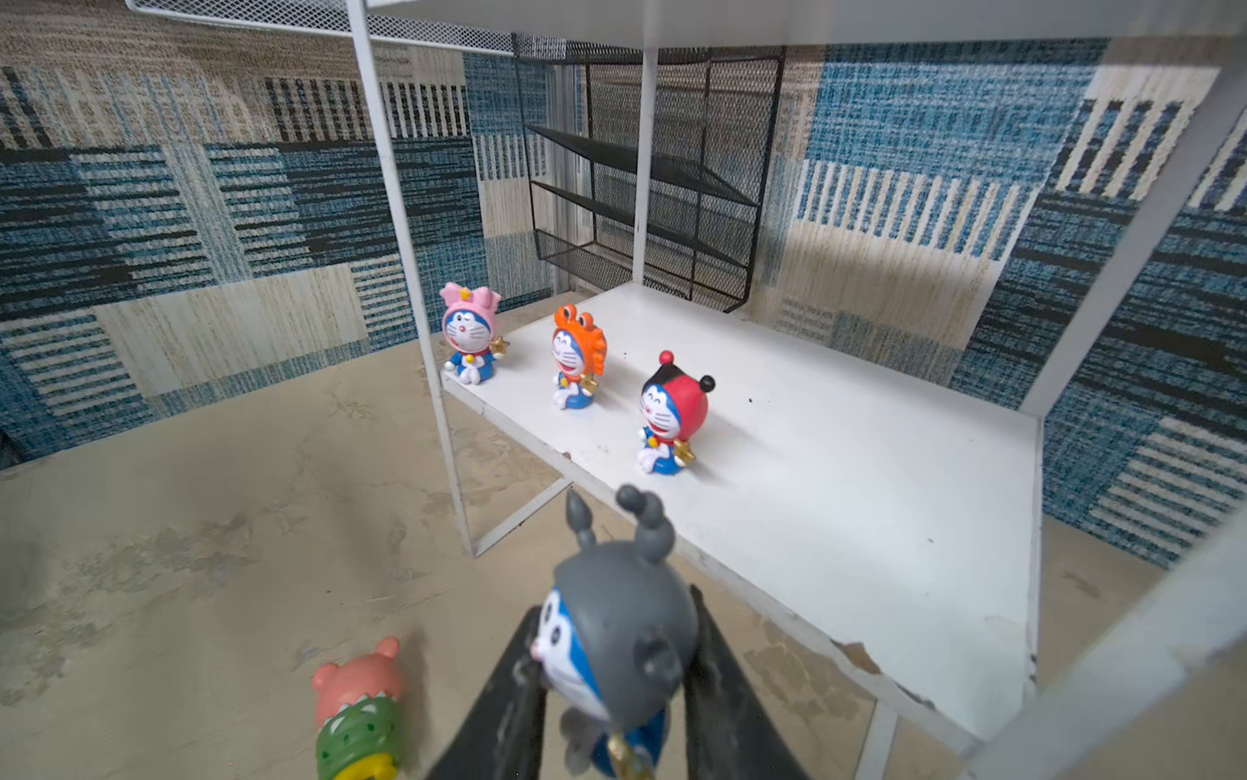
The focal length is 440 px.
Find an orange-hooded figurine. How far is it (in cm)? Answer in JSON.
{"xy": [578, 345], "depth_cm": 21.7}
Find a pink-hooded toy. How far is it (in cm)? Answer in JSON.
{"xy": [469, 323], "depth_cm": 23.9}
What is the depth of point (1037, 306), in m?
0.400
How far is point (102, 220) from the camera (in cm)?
45.8
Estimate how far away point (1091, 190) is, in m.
0.353
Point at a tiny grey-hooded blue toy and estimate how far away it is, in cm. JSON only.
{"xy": [617, 635], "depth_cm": 6.9}
